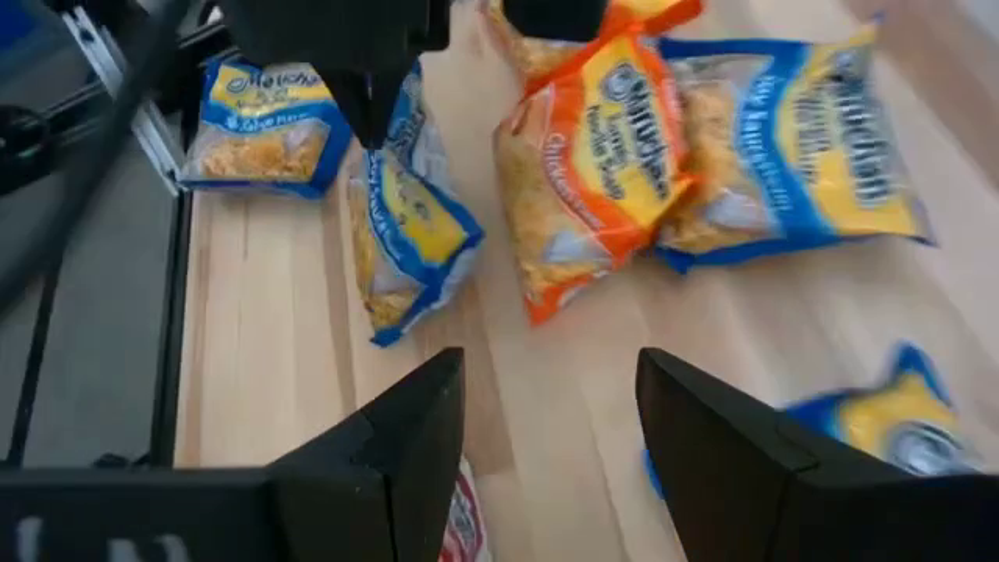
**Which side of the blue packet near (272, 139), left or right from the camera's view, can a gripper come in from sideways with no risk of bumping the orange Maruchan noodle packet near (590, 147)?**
left

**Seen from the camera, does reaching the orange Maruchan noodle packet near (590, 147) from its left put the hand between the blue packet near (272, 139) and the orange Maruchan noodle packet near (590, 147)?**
yes

